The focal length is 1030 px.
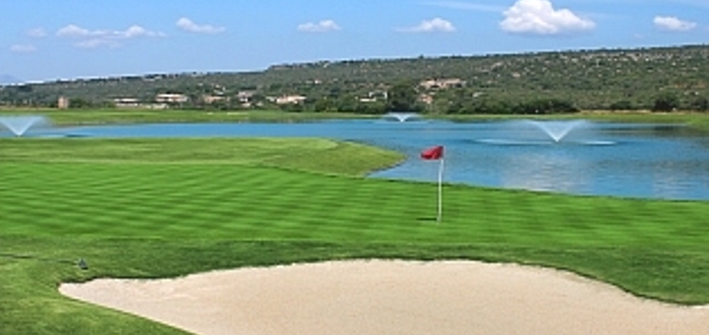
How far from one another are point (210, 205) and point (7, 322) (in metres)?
14.8

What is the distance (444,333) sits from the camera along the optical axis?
14.8 meters

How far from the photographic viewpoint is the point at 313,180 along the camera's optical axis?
1438 inches

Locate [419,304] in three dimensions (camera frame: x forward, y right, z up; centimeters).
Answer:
(1656, 105, -220)

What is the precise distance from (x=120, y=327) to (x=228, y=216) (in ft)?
39.0

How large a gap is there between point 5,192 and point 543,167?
3314cm

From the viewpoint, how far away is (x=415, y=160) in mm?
63663

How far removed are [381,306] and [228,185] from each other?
18.6m

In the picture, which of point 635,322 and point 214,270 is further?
point 214,270

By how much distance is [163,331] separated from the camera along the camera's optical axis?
46.6ft

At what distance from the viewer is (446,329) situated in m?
15.1

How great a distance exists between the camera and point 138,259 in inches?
769

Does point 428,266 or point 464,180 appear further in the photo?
point 464,180

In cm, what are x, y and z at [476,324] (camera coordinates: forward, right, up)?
(1533, 181, -234)

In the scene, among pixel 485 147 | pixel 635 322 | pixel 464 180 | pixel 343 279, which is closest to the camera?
pixel 635 322

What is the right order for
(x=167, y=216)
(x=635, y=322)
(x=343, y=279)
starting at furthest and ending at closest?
(x=167, y=216), (x=343, y=279), (x=635, y=322)

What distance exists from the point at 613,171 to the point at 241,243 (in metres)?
35.7

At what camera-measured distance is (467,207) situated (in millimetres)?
29574

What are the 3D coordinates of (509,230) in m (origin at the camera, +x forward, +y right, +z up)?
(24.38, 3.69, -1.49)

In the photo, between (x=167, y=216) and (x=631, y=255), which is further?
(x=167, y=216)

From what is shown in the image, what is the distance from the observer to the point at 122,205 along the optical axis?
2805 centimetres

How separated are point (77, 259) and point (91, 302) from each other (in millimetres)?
3211

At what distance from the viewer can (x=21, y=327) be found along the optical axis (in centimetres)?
1326
